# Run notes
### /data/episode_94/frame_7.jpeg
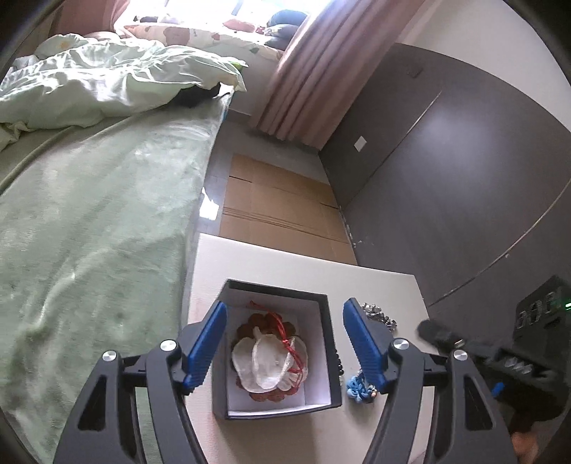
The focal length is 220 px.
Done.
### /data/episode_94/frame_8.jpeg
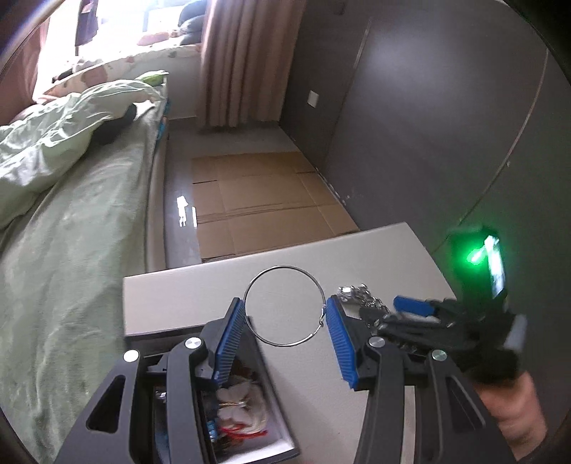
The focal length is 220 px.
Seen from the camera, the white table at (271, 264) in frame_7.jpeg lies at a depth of 11 inches.
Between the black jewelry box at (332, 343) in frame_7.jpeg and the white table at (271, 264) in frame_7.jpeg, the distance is 5 inches.
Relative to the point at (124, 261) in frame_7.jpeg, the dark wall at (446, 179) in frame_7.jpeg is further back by 19 inches.
